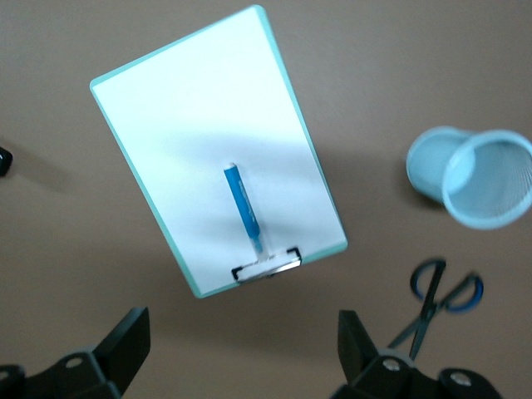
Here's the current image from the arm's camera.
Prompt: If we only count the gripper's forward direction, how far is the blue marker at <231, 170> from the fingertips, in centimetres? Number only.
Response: 23.4

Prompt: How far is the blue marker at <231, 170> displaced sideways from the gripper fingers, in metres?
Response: 0.031 to the left

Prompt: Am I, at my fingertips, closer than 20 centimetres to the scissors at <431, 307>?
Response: No.

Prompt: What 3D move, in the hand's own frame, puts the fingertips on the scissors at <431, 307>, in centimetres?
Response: 23.7 to the right, 11.8 down, 26.0 forward

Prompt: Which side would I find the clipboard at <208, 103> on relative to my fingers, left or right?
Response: left

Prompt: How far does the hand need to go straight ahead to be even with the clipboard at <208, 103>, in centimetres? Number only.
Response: 23.7

